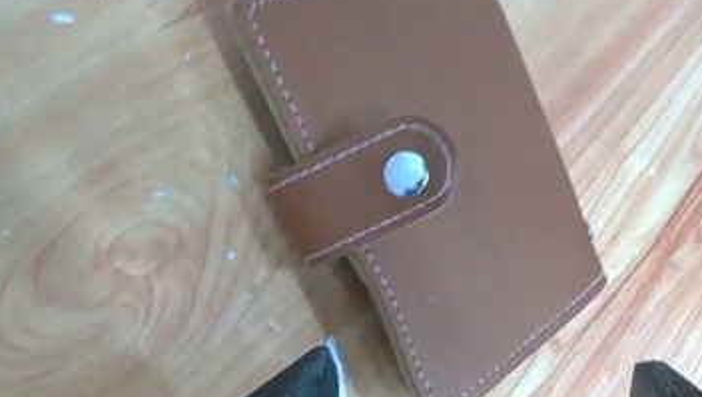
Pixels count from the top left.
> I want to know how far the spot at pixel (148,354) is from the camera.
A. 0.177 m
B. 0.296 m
A
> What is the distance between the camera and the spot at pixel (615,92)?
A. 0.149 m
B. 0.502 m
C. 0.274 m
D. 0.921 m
C
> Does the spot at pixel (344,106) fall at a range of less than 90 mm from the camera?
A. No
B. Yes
A
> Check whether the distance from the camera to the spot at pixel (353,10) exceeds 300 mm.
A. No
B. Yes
A
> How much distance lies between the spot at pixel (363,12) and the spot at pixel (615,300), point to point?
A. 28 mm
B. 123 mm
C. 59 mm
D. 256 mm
B
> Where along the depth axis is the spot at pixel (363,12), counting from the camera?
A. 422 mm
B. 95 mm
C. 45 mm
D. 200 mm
D
